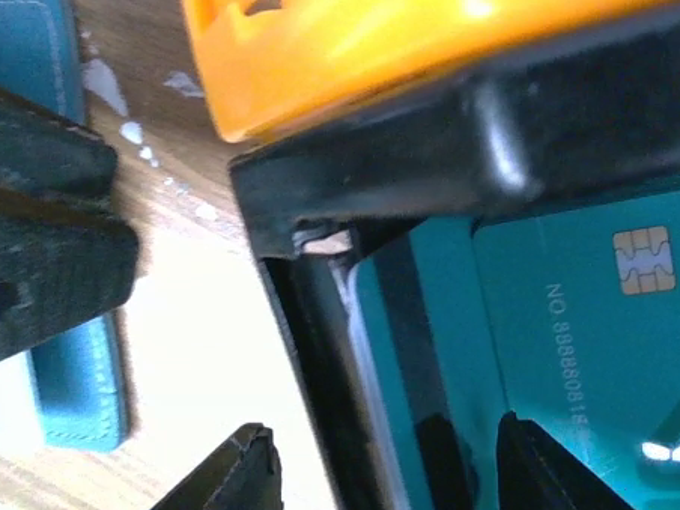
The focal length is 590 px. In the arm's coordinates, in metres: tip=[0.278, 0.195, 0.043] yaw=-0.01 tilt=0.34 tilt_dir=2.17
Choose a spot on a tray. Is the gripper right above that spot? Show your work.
Tray: pixel (579, 115)
Spot straight below the gripper: (388, 454)
Gap right in the picture ≈ 0.022 m
Gap up in the picture ≈ 0.051 m
Picture right, in the arm's axes = (cos(yaw), sin(yaw)) = (cos(-0.01), sin(-0.01)) = (1.000, -0.010)
Picture up, in the arm's axes = (-sin(yaw), cos(yaw)) = (0.010, 1.000)
Move = gap right * picture right + gap up * picture up = 0.022 * (1.000, -0.010) + 0.051 * (0.010, 1.000) = (0.023, 0.051) m
Target = tip + move = (0.278, 0.195) + (0.023, 0.051) = (0.301, 0.246) m
Length of the move = sqrt(0.023^2 + 0.051^2) = 0.056 m
Lined up (within 0.02 m)? 0.056 >= 0.02, so no
